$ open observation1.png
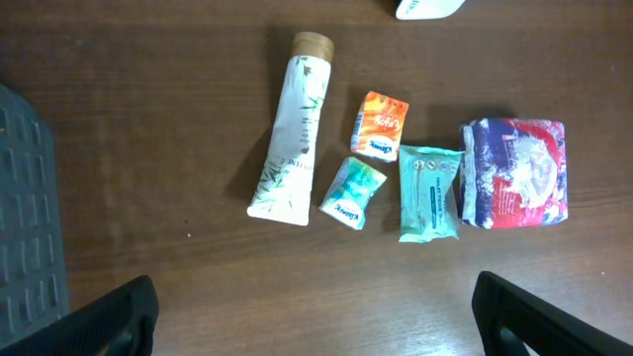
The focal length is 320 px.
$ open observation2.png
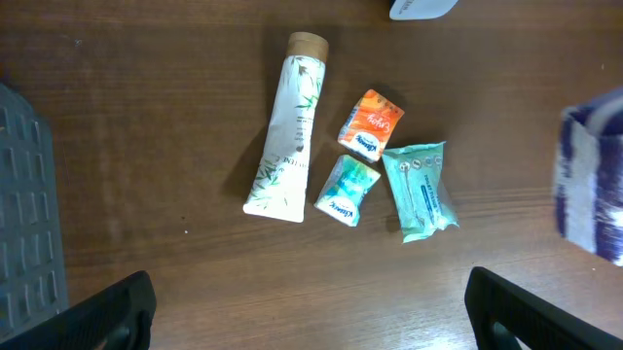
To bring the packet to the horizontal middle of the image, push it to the left.
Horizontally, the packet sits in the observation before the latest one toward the right.
